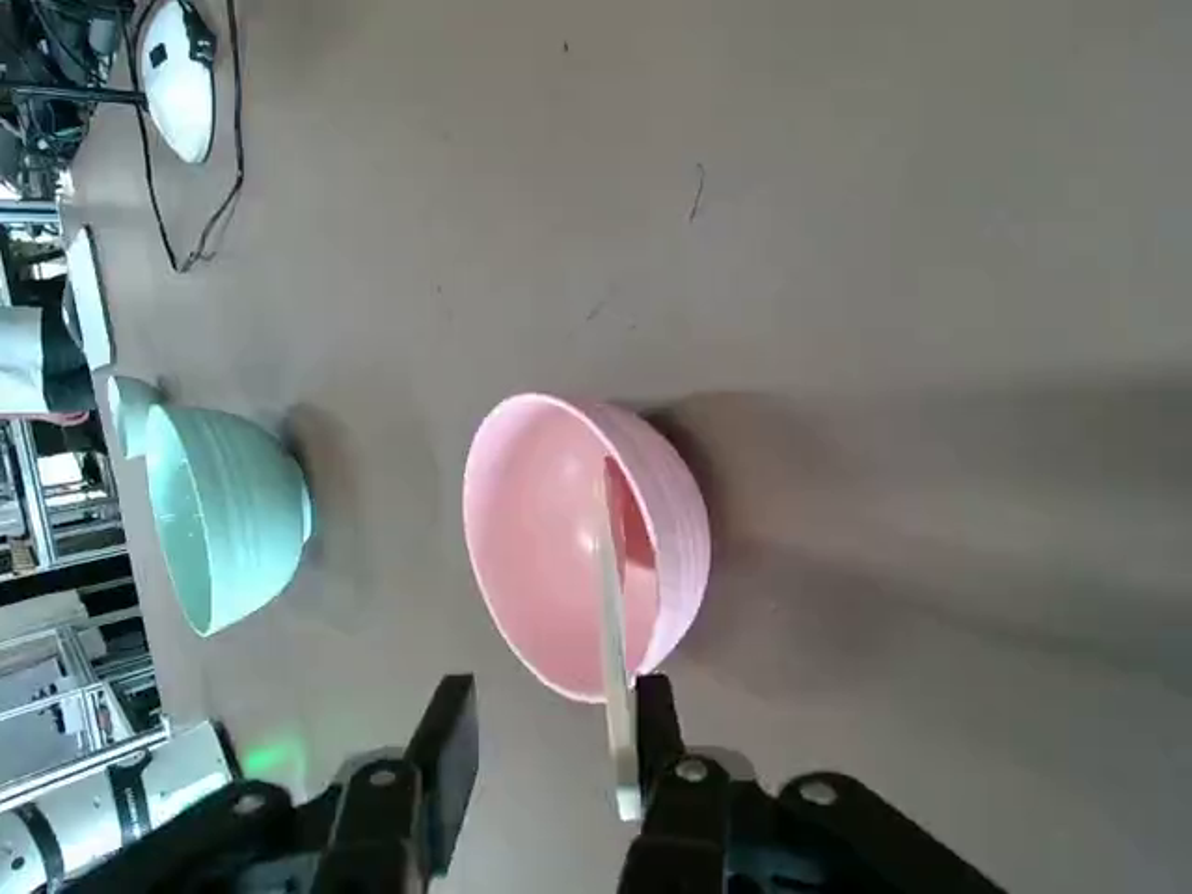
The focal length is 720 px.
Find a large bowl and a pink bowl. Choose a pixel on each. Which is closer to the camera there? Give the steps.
Large bowl: at (230, 498), depth ~ 55.1 cm
Pink bowl: at (541, 447), depth ~ 31.3 cm
Depths: 31.3 < 55.1
Answer: pink bowl
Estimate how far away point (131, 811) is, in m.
1.004
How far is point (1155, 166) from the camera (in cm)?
16.8
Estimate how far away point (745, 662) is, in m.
0.288
